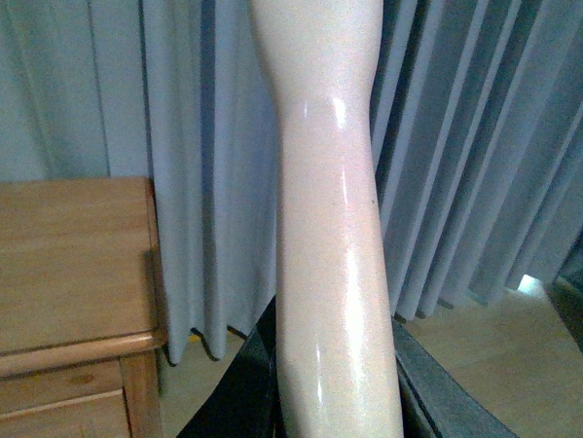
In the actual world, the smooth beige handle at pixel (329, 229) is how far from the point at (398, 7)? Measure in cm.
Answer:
71.5
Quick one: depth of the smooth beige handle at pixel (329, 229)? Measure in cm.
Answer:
7.8
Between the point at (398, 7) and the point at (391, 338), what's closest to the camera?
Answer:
point at (391, 338)
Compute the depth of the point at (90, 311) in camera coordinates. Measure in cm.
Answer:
43.3
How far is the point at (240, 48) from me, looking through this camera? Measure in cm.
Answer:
65.7
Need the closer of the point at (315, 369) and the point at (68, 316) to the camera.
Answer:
point at (315, 369)
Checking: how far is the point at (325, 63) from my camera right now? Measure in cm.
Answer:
9.1
